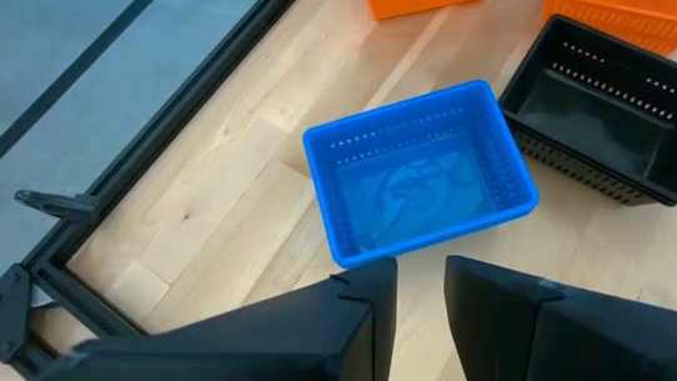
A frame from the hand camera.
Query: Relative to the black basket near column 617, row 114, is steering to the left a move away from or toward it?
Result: away from
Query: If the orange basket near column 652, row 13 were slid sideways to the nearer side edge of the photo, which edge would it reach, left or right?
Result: right
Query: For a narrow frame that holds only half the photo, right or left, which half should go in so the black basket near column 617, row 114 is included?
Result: right
